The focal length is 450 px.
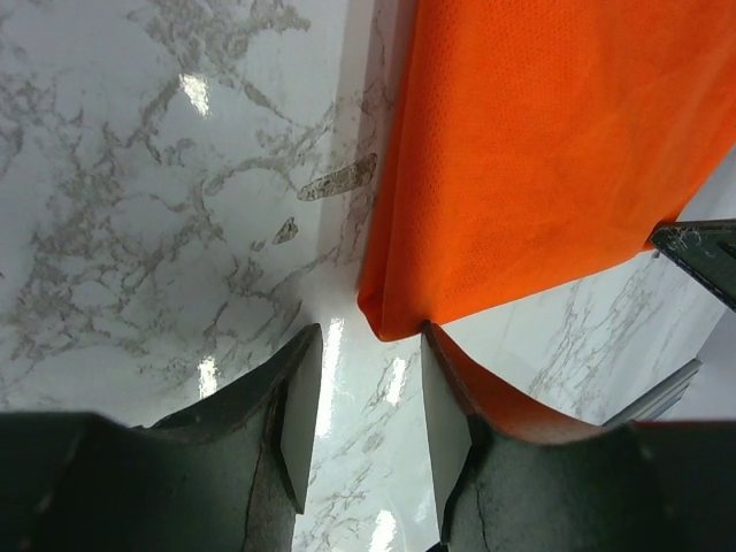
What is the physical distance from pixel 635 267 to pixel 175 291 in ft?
0.98

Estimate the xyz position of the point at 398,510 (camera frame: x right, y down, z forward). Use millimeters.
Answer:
(14, 139, 268)

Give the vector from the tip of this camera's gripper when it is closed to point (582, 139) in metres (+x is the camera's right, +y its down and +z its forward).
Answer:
(0.078, -0.069, 0.015)

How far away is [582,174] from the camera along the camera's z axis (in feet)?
0.57

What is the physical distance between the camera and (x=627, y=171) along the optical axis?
19.9 cm

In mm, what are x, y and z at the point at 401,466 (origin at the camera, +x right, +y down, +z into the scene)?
(15, 102, 242)

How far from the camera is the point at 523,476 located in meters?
0.05

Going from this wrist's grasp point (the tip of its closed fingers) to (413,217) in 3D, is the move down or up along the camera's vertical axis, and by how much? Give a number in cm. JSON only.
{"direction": "up", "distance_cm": 3.6}

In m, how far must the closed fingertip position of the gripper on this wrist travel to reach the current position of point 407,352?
0.05

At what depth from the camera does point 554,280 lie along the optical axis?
8.23 inches

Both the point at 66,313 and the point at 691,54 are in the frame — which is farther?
the point at 691,54

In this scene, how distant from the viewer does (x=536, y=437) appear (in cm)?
6.0

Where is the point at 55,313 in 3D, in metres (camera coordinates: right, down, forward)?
(-0.072, 0.008, 0.100)

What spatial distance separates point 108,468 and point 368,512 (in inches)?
9.44

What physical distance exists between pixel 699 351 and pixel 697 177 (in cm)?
54.6

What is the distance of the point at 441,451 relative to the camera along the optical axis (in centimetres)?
10.2

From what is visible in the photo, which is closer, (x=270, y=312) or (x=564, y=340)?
(x=270, y=312)

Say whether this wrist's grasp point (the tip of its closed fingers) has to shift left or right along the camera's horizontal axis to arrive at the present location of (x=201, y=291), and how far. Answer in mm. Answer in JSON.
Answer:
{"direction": "left", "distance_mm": 44}

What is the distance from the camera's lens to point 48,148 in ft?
0.28

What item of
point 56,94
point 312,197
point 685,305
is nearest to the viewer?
point 56,94

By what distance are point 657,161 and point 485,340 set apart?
11.9 centimetres

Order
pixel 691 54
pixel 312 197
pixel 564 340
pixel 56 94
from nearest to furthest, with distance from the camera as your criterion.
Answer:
pixel 56 94, pixel 312 197, pixel 691 54, pixel 564 340

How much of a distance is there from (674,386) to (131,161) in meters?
0.75

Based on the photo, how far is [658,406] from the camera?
0.63 metres

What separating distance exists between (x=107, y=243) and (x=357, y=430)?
0.14 metres

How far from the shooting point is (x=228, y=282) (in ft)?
0.40
